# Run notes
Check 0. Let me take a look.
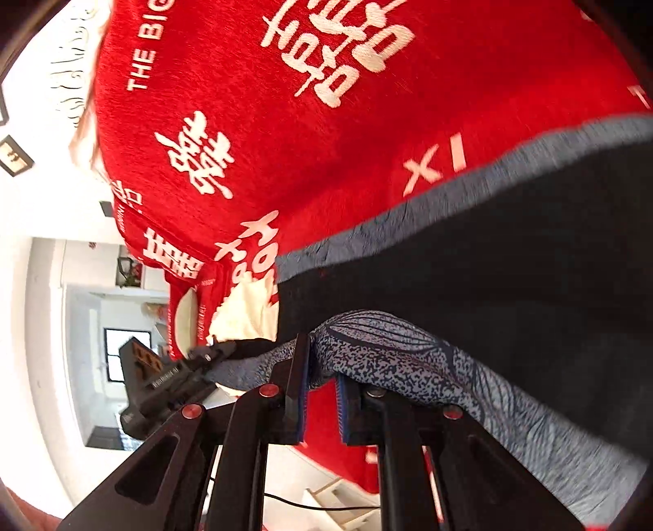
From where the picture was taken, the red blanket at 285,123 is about 32.2 cm away.
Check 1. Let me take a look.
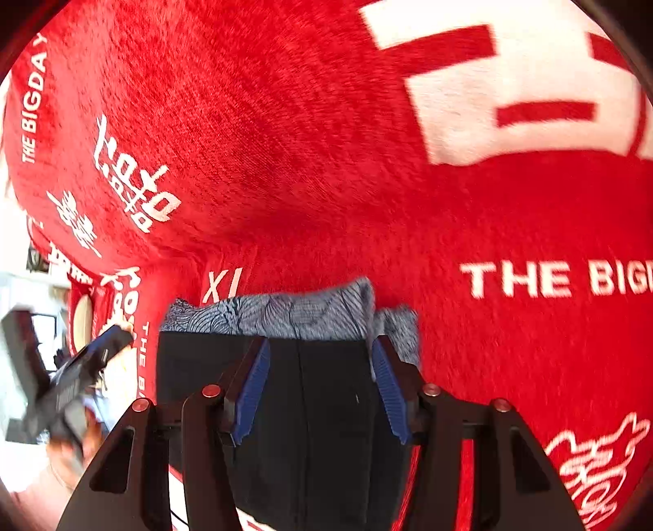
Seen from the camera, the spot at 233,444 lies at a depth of 6.3 cm.
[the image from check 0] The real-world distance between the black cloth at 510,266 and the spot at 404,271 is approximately 12.4 cm.
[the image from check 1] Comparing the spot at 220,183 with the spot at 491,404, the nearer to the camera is the spot at 491,404.
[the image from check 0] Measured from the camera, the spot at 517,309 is 16.1 cm away.
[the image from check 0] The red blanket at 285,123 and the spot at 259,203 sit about 23.8 cm from each other.
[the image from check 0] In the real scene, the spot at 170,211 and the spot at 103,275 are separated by 263.8 cm, point to point.
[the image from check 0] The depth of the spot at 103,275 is 220.2 cm.
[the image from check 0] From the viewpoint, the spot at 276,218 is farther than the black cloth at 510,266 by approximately 42.3 cm.
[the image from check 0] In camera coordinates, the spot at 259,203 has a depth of 53.6 cm.
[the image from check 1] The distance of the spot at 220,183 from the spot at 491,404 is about 22.1 cm.
